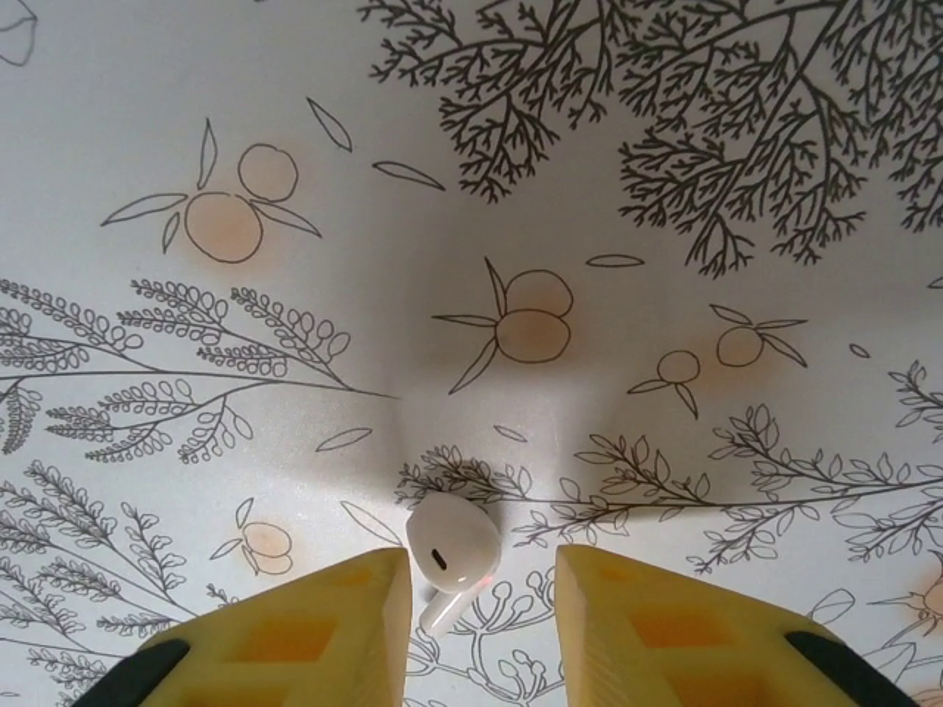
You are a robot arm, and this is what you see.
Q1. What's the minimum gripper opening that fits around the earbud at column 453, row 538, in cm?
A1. 1.4cm

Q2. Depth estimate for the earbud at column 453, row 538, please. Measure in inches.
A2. 3.7in

